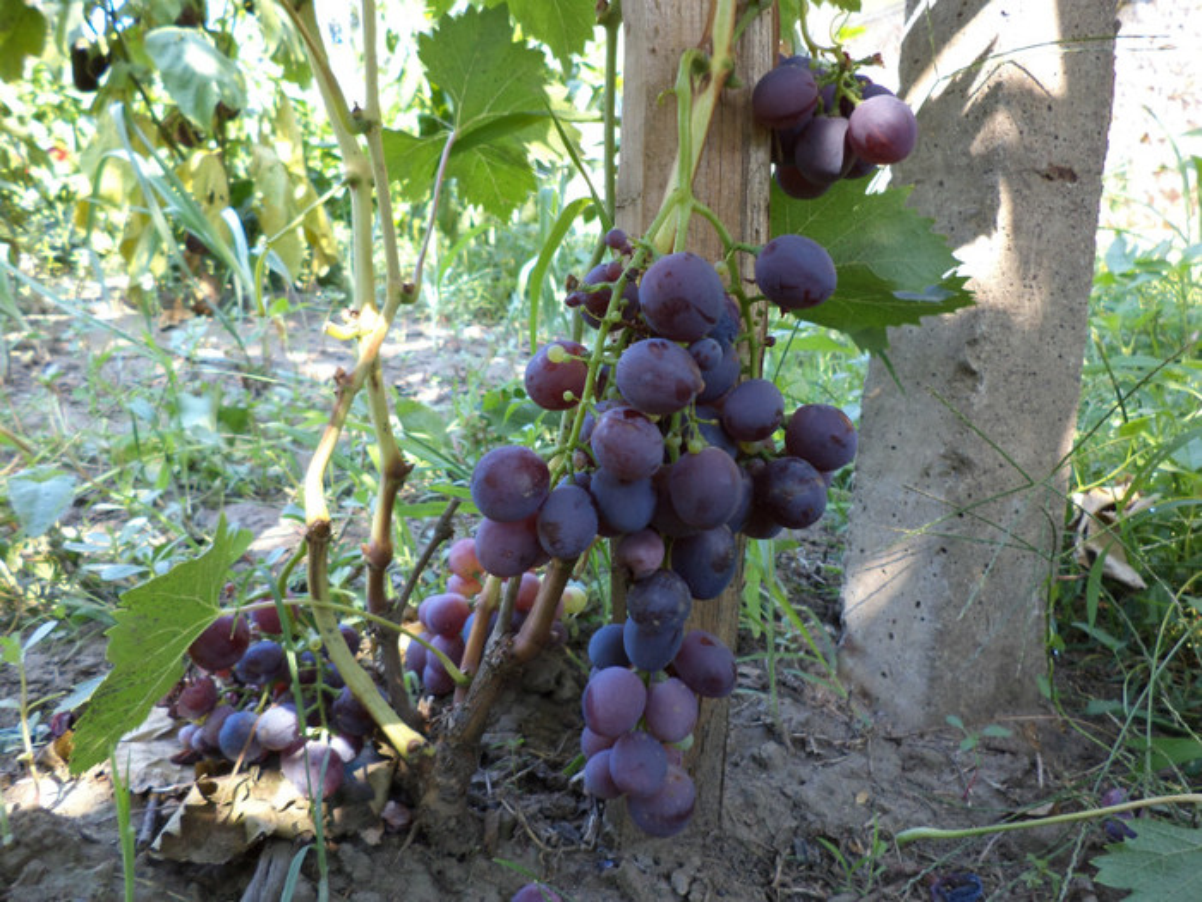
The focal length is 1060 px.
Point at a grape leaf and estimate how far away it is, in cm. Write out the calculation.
Location: (153, 643)
Edges: (71, 770), (229, 530)
Apparent span = sqrt((229 - 71)**2 + (770 - 530)**2) = 287 px
True span ~ 9.0 cm
Distance from the camera = focal length * true span / apparent span = 1060 * 9.0 / 287 = 33.2 cm
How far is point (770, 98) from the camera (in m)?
0.34
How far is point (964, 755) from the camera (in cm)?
47.9
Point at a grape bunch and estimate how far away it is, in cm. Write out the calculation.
Location: (267, 701)
Edges: (188, 653), (359, 753)
Apparent span = sqrt((359 - 188)**2 + (753 - 653)**2) = 198 px
True span ~ 7.4 cm
Distance from the camera = focal length * true span / apparent span = 1060 * 7.4 / 198 = 39.6 cm
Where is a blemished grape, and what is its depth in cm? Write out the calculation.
Location: (682, 298)
Edges: (673, 341), (689, 253)
Apparent span = sqrt((689 - 673)**2 + (341 - 253)**2) = 89 px
True span ~ 2.4 cm
Distance from the camera = focal length * true span / apparent span = 1060 * 2.4 / 89 = 28.6 cm
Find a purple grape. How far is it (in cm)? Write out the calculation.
Location: (510, 483)
Edges: (479, 509), (541, 459)
Apparent span = sqrt((541 - 479)**2 + (509 - 459)**2) = 80 px
True span ~ 2.2 cm
Distance from the camera = focal length * true span / apparent span = 1060 * 2.2 / 80 = 29.1 cm
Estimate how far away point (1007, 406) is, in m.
0.48
